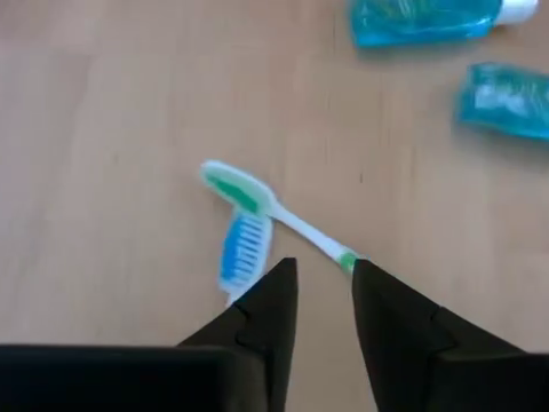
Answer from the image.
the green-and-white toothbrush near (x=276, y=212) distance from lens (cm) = 15.6
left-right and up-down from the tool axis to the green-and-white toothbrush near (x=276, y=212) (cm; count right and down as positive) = (-1.6, -0.1)
